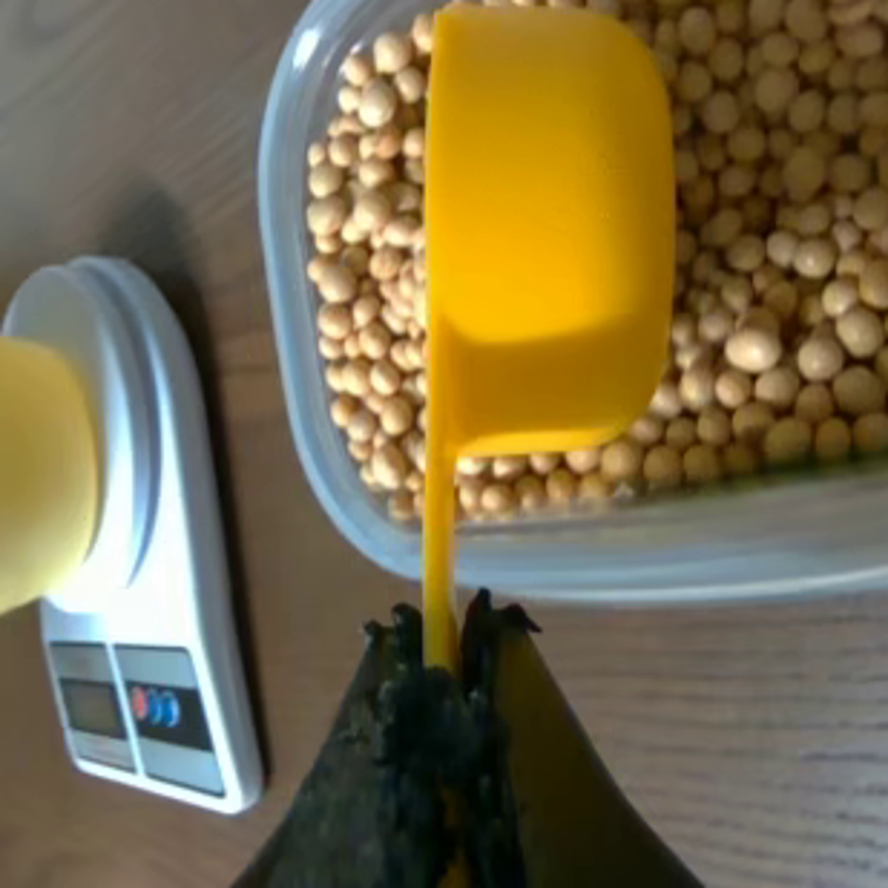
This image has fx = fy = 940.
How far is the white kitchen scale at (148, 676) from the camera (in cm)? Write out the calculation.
True size ~ 21.6 cm
Opposite edges: (80, 258), (167, 797)
Apparent size = sqrt((167 - 80)**2 + (797 - 258)**2) = 546 px
Distance from the camera = focal length * true size / apparent size = 940 * 21.6 / 546 = 37.2 cm
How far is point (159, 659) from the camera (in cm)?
35.1
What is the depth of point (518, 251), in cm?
10.6
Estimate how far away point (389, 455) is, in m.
0.174
